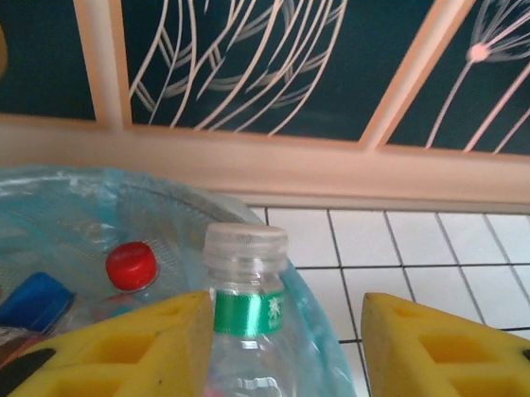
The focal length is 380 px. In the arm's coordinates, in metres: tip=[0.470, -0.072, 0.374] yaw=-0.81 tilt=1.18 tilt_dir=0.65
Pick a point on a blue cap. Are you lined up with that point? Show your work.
Blue cap: pixel (33, 298)
Where the gripper would land if it went straight down: (236, 380)
Error right in the image ≈ -0.103 m
Error up in the image ≈ 0.040 m
Image right, in the arm's axes = (cos(yaw), sin(yaw)) = (cos(-0.81), sin(-0.81)) = (0.689, -0.724)
Image up, in the arm's axes = (-sin(yaw), cos(yaw)) = (0.724, 0.689)
Move = error right × image right + error up × image up = -0.103 × (0.689, -0.724) + 0.040 × (0.724, 0.689) = (-0.042, 0.102) m
Target = tip + move = (0.470, -0.072) + (-0.042, 0.102) = (0.428, 0.030) m
Length of the move = √((-0.042)² + 0.102²) = 0.110 m
Lined up (within 0.02 m)? 0.110 ≥ 0.02, so no
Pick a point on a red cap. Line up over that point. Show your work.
Red cap: pixel (132, 266)
Where the gripper would land if it went straight down: (236, 380)
Error right in the image ≈ -0.063 m
Error up in the image ≈ 0.073 m
Image right, in the arm's axes = (cos(yaw), sin(yaw)) = (cos(-0.81), sin(-0.81)) = (0.689, -0.724)
Image up, in the arm's axes = (-sin(yaw), cos(yaw)) = (0.724, 0.689)
Move = error right × image right + error up × image up = -0.063 × (0.689, -0.724) + 0.073 × (0.724, 0.689) = (0.009, 0.096) m
Target = tip + move = (0.470, -0.072) + (0.009, 0.096) = (0.479, 0.024) m
Length of the move = √(0.009² + 0.096²) = 0.096 m
Lined up already (within 0.02 m)? 0.096 ≥ 0.02, so no
